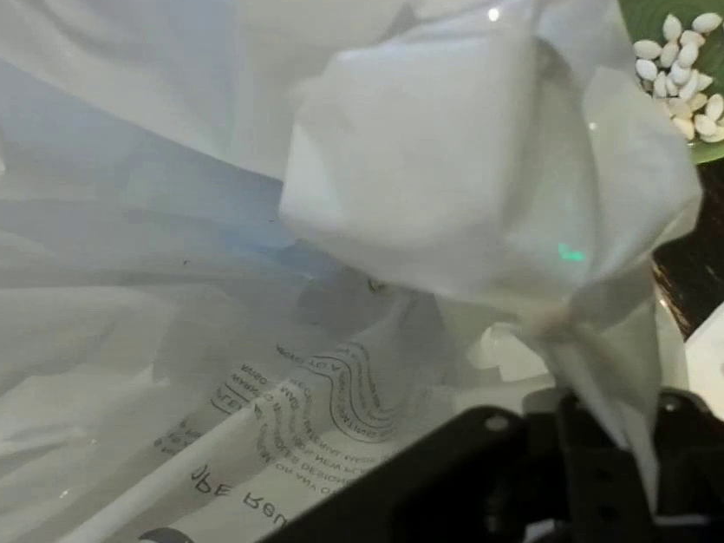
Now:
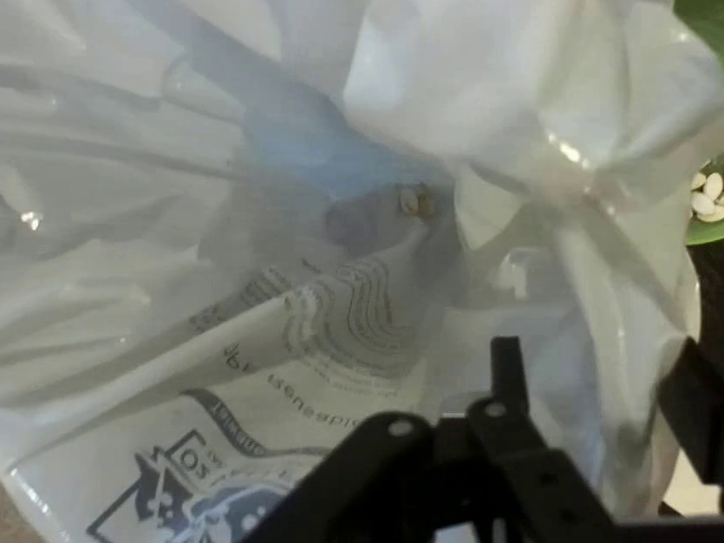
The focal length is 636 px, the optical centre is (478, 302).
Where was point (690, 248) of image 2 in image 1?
[702, 165]
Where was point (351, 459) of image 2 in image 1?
on the gripper
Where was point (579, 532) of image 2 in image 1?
on the gripper
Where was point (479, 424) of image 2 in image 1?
on the gripper
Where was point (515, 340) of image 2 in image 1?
moved
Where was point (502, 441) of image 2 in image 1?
on the gripper
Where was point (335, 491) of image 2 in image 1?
on the gripper
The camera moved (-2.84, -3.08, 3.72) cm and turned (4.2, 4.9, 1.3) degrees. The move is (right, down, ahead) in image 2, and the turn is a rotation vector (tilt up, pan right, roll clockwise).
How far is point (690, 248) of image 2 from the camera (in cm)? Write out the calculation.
Match in image 1: (702, 165)
Lens distortion: small
Corrected for the turn = (702, 165) rotated by (-4.2, -4.9, -1.3) degrees = (638, 212)
Shift in x = 638 - 690 = -52 px
Pixels from centre = 638 - 478 = 160 px
Depth = (focal length * move right - pixels from centre * move ahead) / shift = (636 * (-2.84) - 160 * 3.72) / (-52) = (-1806.24 - 595.2) / (-52) = -2401.44 / (-52) = 46.2 cm
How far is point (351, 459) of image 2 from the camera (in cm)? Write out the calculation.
Match in image 1: it moves with the camera, so can't triangulate
Estimated depth ≈ 10.9 cm
